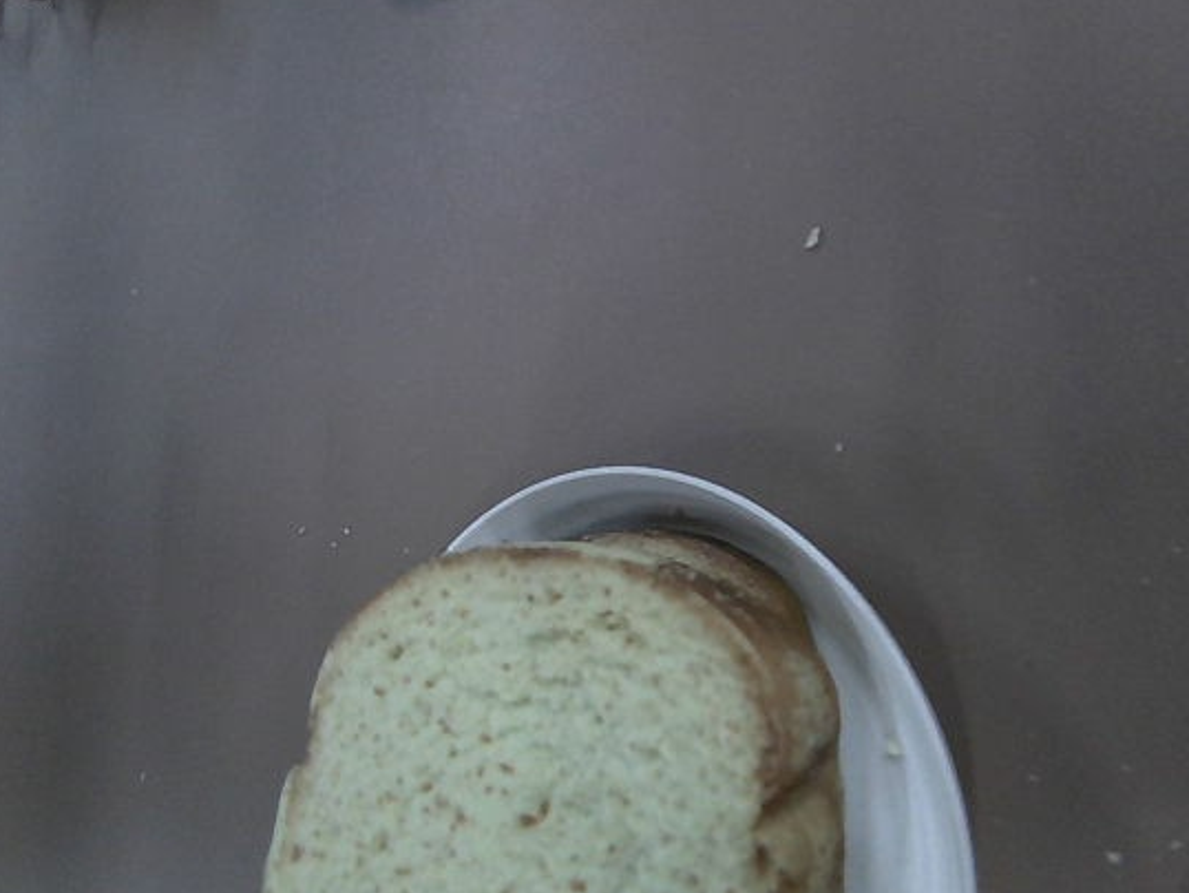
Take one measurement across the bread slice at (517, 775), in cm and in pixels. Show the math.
Physical size ≈ 9.8 cm
Opposite edges: (290, 775), (836, 775)
Apparent size = 836 - 290 = 546 px
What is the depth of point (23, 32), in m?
0.646
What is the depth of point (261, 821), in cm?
41.1
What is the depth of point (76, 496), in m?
0.536
